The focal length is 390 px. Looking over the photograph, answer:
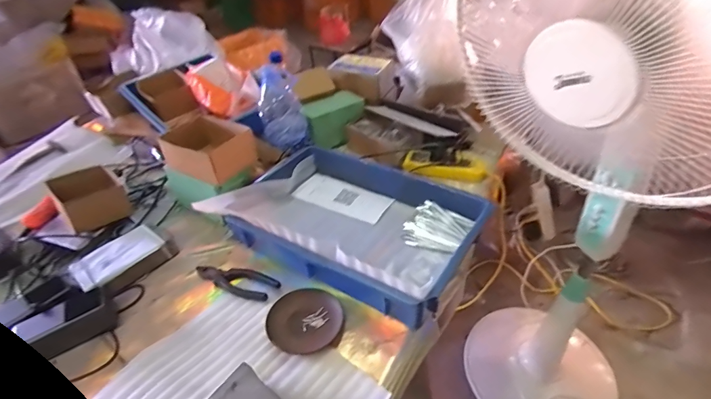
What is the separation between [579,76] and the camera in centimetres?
42.0

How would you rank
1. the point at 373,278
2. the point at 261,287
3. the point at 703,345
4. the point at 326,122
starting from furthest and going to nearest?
1. the point at 703,345
2. the point at 326,122
3. the point at 261,287
4. the point at 373,278

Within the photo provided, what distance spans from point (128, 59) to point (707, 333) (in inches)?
79.43

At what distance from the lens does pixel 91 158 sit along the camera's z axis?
1.117 m

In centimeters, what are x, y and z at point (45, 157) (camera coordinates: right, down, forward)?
(-89.8, -12.3, 112.0)

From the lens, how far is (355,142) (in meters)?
0.978

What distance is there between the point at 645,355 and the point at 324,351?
1.055 m

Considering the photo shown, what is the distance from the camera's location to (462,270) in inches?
27.67

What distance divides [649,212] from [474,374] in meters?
1.006

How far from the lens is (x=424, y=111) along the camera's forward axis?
40.08 inches

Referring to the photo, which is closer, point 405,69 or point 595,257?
point 595,257

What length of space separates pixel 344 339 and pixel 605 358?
89.1cm

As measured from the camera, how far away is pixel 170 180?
3.037 ft

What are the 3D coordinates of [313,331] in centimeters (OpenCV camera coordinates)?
(-6.5, 20.4, 59.7)

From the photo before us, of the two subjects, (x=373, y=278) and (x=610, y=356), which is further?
(x=610, y=356)

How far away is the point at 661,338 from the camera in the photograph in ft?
3.798

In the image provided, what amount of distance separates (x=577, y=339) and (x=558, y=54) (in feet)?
3.187

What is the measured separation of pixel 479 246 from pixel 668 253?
0.686 m

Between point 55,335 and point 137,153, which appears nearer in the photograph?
point 55,335

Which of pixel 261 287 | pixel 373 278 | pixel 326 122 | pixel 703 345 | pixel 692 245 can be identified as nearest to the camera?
pixel 373 278

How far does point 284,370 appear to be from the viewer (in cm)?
55.3

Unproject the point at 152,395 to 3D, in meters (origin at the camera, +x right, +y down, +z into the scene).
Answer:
(-0.284, 0.274, 0.541)

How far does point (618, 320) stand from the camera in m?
1.208
